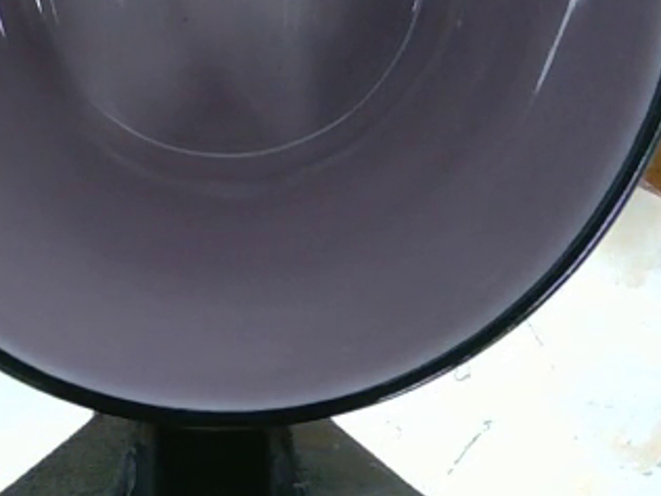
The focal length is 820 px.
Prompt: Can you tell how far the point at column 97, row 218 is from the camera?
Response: 0.111 m

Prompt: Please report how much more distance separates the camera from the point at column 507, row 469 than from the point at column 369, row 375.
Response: 0.142 m

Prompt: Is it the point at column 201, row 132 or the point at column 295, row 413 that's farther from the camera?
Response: the point at column 201, row 132

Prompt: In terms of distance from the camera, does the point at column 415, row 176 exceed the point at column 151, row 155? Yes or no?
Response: no

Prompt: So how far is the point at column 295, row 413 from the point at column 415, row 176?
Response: 0.045 m

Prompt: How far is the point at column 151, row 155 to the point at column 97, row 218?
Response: 0.038 m

